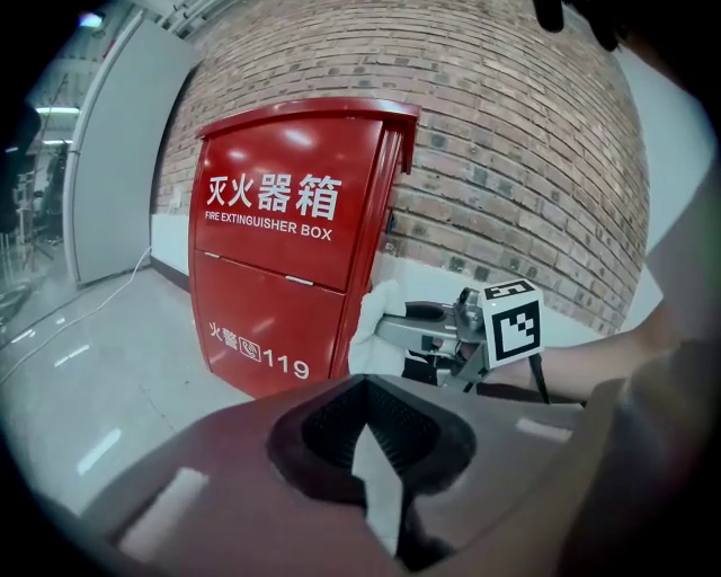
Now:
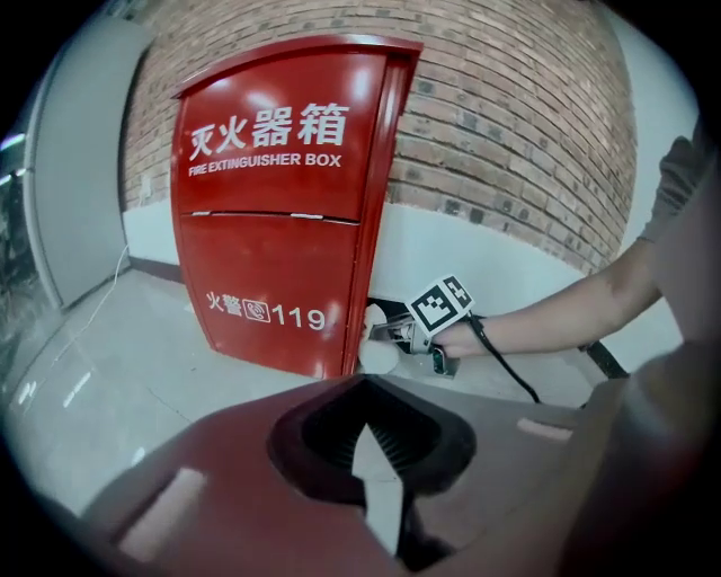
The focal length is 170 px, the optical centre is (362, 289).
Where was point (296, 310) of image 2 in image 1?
[284, 358]
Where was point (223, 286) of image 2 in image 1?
[224, 321]
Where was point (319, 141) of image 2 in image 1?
[313, 213]
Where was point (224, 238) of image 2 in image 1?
[229, 282]
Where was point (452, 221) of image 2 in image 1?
[455, 278]
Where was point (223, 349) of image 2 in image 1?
[217, 372]
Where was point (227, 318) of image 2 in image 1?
[224, 347]
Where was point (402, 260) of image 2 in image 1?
hidden
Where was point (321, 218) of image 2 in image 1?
[311, 284]
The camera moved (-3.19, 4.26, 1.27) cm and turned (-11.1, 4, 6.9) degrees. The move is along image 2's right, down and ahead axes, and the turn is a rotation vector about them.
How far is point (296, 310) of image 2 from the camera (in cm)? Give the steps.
Match in image 1: (284, 358)
Lens distortion: too large to triangulate
Estimated depth ~ 23.5 cm
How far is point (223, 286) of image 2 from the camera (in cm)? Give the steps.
Match in image 1: (224, 321)
Lens distortion: too large to triangulate
Estimated depth ~ 22.4 cm
